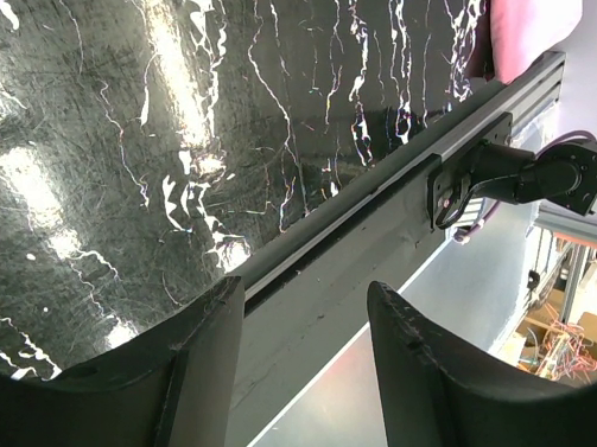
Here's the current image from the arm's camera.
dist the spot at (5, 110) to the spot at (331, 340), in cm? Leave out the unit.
32.7

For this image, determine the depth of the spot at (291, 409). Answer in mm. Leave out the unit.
423

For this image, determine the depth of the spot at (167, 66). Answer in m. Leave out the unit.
0.243

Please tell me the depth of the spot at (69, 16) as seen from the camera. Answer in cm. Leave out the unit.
20.3

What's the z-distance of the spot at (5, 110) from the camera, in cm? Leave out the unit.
19.7

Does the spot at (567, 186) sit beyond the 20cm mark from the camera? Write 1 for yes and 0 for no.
1

